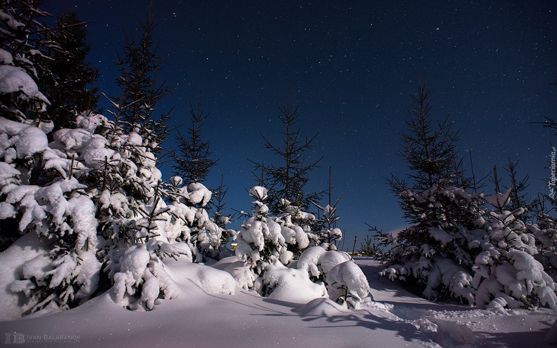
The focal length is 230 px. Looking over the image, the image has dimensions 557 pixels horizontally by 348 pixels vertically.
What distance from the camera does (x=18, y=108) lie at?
3668mm

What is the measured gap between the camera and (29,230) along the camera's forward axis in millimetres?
3359

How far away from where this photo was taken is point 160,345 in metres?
2.20

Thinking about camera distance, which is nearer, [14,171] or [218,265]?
[14,171]

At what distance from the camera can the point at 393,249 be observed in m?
8.72

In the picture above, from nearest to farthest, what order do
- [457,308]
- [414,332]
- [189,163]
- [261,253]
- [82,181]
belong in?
[414,332] < [82,181] < [261,253] < [457,308] < [189,163]

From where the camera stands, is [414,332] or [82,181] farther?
[82,181]

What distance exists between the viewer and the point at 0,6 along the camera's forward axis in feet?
11.3

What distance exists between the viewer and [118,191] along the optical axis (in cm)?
443

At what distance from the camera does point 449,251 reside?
7.92 metres

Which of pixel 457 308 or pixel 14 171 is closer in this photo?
pixel 14 171

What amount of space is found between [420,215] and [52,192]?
34.5 ft

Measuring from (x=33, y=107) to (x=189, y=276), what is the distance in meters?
3.72

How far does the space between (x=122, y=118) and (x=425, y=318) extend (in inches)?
301

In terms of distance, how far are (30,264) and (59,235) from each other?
408 mm

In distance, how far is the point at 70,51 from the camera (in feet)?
34.0

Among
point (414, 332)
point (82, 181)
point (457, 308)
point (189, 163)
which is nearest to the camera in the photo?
point (414, 332)

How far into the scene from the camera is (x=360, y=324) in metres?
2.92

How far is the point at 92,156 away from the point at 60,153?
48cm

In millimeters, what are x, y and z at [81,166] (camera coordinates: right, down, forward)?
(-3379, -122, 3889)

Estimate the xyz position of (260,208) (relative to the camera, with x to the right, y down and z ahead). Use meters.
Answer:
(-0.45, 0.85, 5.54)

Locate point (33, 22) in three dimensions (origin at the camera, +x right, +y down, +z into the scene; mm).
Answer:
(-4003, -2477, 3697)

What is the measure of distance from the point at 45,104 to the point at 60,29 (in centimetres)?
123
